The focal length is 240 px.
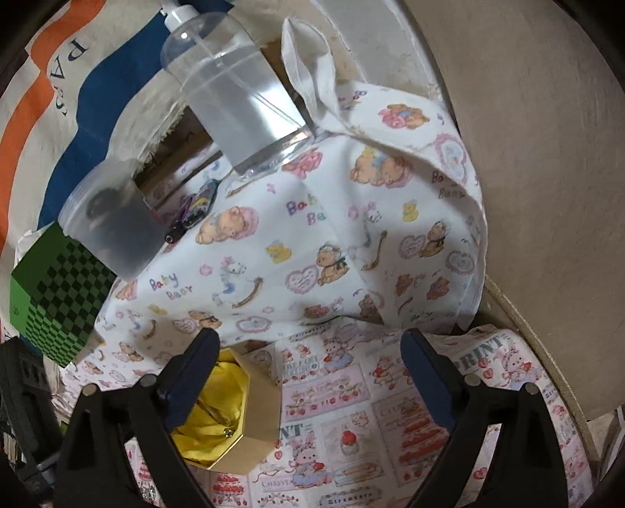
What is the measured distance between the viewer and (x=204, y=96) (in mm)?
145

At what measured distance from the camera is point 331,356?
206 millimetres

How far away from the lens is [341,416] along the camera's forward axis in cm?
15.8

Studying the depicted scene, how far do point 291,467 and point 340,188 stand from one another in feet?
0.674

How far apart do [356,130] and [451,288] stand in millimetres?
203

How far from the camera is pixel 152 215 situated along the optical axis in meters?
0.192

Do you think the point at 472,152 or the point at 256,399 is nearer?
the point at 472,152

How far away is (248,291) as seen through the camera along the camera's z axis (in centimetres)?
18.6

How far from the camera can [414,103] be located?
131 mm

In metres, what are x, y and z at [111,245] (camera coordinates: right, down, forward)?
(-0.185, -0.017, 0.164)

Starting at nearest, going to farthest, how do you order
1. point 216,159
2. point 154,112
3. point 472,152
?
point 472,152, point 154,112, point 216,159

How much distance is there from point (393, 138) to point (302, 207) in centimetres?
7.5

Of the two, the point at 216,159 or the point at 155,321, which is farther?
the point at 216,159

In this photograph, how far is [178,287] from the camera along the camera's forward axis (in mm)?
172

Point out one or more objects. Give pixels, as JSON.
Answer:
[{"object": "green checkered box", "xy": [59, 297]}]

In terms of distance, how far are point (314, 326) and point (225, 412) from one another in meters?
0.127

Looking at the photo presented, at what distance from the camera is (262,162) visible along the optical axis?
181mm

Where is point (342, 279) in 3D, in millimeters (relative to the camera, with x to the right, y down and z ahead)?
(27, 13, 206)
